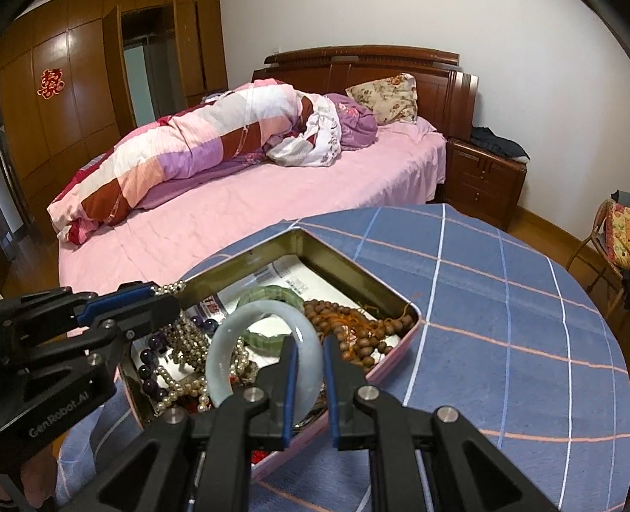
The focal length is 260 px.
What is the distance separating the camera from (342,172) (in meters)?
0.869

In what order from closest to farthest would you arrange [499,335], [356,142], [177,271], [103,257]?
[499,335]
[177,271]
[103,257]
[356,142]

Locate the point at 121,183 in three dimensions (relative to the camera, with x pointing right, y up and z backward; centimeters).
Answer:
(-60.7, 24.6, -64.0)

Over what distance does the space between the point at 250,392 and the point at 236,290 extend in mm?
167

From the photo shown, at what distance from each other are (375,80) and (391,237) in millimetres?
1729

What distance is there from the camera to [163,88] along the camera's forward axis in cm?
218.7

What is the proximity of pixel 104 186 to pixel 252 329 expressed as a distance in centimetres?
79.7

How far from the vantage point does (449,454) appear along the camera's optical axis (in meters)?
0.046

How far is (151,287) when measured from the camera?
136 millimetres

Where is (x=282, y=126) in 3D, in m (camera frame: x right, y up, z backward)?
(-0.122, 0.503, -0.915)

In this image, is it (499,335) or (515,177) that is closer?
(499,335)

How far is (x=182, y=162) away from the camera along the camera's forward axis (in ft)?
2.439

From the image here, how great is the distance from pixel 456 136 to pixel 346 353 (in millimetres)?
1711

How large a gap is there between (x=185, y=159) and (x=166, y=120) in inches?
10.27

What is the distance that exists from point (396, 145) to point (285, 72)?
148.7 centimetres

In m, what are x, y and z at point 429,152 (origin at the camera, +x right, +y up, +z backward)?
(0.575, 0.533, -1.157)

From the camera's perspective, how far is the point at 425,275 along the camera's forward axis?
25.8 cm

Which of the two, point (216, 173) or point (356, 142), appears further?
point (356, 142)

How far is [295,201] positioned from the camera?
704 mm

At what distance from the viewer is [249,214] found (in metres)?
0.650

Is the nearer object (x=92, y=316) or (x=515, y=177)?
(x=92, y=316)

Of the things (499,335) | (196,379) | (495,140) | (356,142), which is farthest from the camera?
(495,140)

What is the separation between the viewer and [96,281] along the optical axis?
1.577 feet
